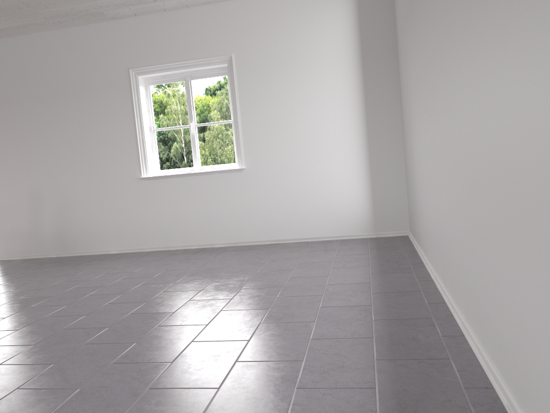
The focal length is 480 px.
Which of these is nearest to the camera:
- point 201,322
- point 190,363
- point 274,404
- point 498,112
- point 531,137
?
point 531,137

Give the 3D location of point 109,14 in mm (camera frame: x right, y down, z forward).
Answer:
(-1831, -2122, 5279)

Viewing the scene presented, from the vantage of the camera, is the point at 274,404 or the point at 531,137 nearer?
the point at 531,137

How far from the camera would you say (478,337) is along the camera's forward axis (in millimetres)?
1971

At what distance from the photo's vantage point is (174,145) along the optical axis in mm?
5583

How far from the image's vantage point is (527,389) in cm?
137

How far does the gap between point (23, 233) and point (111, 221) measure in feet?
3.93

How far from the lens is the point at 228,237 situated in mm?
5354

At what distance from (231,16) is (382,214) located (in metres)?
2.65

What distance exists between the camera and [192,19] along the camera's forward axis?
17.0 feet

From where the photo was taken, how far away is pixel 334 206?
201 inches

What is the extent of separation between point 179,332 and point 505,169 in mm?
1868

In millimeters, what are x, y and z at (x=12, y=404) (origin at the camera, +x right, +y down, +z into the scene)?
(-1049, 791, 1905)

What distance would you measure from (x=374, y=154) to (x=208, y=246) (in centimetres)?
209

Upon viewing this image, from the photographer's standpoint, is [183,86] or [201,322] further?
[183,86]

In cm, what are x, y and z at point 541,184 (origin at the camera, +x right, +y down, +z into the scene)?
(64, -5, 113)

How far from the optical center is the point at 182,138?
5.56 m

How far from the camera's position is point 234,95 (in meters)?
5.19

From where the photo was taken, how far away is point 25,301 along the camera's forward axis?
3.62 meters

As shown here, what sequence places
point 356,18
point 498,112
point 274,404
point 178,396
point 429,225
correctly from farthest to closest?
point 356,18 → point 429,225 → point 178,396 → point 274,404 → point 498,112

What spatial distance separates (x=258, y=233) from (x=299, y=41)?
2.09 m

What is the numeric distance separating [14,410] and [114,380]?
380mm

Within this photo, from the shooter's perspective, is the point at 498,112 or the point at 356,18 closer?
the point at 498,112
